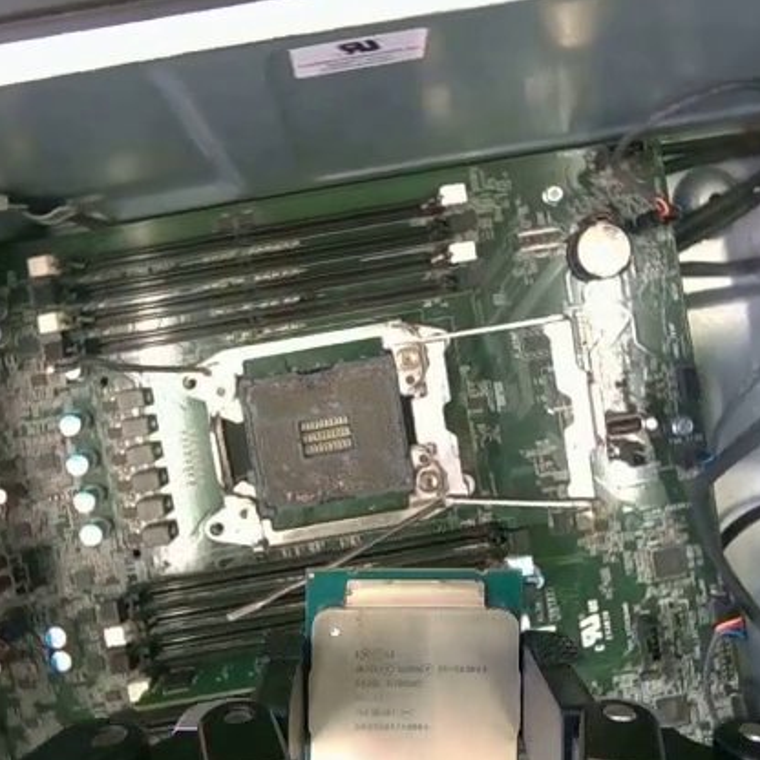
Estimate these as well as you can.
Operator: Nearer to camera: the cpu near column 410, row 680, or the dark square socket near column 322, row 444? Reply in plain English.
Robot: From the camera's viewpoint, the closer of the cpu near column 410, row 680 and the dark square socket near column 322, row 444 is the cpu.
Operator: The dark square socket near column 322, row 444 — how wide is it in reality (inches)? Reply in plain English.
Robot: The real width of the dark square socket near column 322, row 444 is roughly 2.3 inches.
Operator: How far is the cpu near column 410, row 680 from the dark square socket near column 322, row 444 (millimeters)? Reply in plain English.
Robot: The estimated distance from the dark square socket near column 322, row 444 to the cpu near column 410, row 680 is 137 millimeters.
